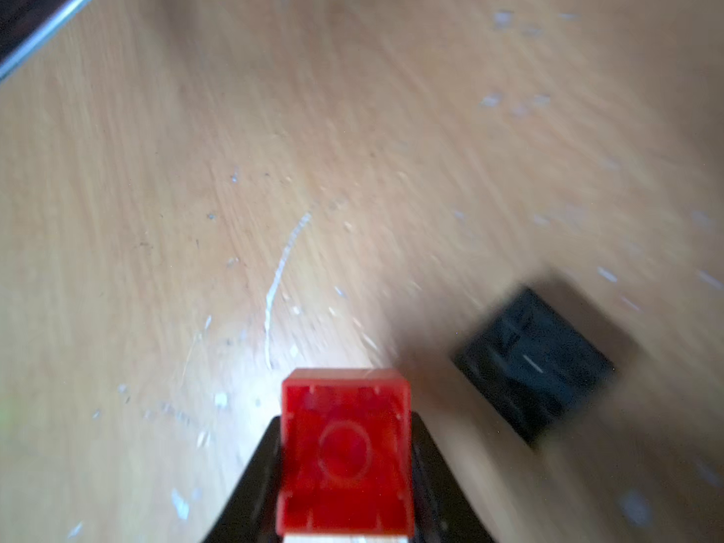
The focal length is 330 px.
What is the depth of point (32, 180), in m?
0.225
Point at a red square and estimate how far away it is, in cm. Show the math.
Location: (346, 410)
Endpoints: (282, 453), (410, 453)
Apparent size = 410 - 282 = 128 px
True size ~ 2.9 cm
Distance from the camera = focal length * true size / apparent size = 330 * 2.9 / 128 = 7.5 cm
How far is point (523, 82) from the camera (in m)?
0.127
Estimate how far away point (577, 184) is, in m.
0.115
